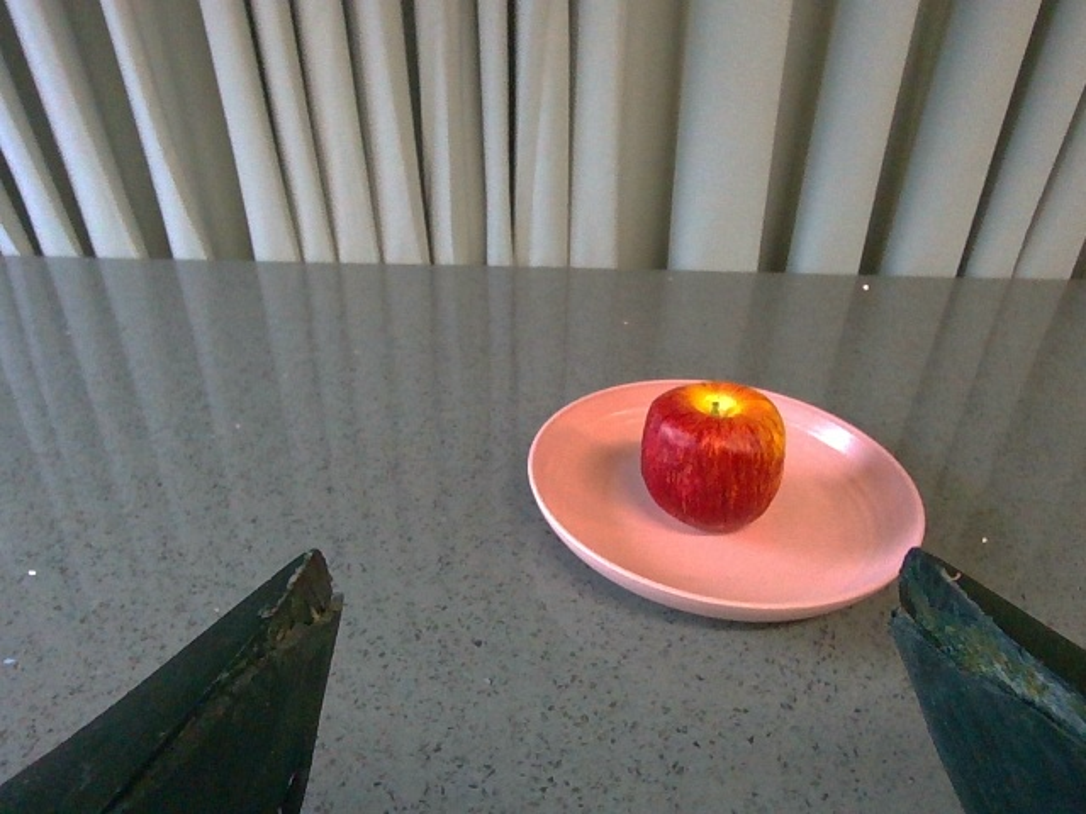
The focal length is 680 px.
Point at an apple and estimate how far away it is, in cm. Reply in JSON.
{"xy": [715, 433], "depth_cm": 30.4}
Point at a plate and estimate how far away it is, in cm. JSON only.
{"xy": [842, 521], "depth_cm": 34.4}
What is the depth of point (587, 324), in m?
0.59
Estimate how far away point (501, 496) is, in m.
0.37
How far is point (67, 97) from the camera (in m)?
0.65
